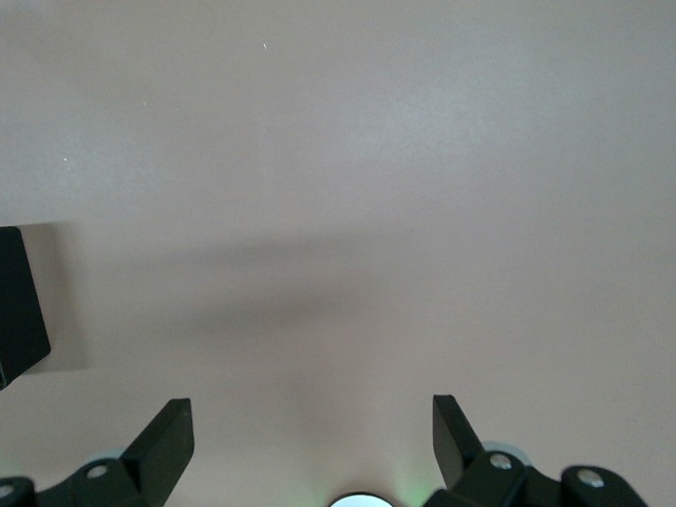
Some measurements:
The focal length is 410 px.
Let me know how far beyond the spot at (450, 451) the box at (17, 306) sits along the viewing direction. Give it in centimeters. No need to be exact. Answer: The depth offset of the box at (17, 306) relative to the spot at (450, 451) is 50 cm.
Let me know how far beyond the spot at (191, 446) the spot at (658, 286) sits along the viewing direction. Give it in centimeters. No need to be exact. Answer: The depth offset of the spot at (658, 286) relative to the spot at (191, 446) is 45 cm.
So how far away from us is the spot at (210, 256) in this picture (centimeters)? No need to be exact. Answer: Relative to the camera, the spot at (210, 256) sits at a depth of 64 cm.
